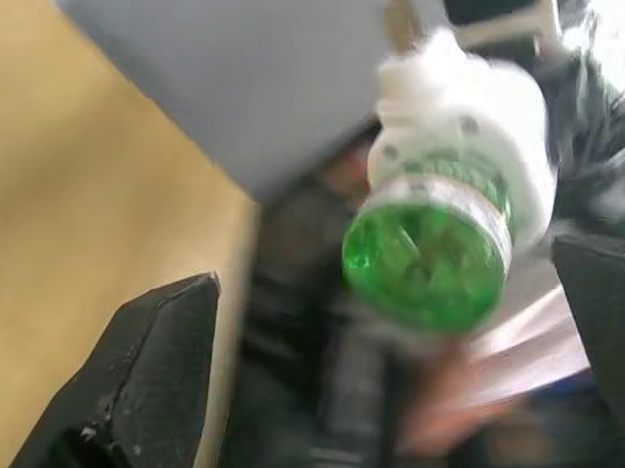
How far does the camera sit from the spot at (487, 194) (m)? It's 0.125 meters away.
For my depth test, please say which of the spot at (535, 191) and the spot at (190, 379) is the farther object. The spot at (535, 191), it's more distant.
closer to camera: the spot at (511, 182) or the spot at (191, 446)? The spot at (191, 446) sits closer.
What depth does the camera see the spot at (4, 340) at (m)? It's about 0.281 meters away.
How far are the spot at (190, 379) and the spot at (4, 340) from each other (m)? I'd say 0.243 meters.
